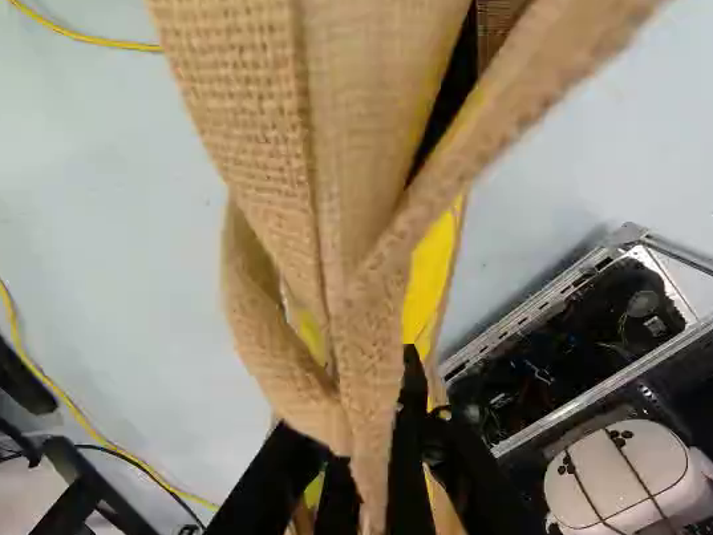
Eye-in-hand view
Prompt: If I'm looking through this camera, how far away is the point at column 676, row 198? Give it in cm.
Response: 57.7 cm

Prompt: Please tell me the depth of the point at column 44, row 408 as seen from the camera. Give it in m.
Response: 0.909 m

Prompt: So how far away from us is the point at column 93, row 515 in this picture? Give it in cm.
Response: 110.4 cm

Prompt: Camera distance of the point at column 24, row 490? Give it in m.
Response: 1.112 m

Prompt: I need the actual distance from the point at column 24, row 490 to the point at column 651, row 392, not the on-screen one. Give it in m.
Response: 1.843 m

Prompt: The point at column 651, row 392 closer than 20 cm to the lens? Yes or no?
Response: no

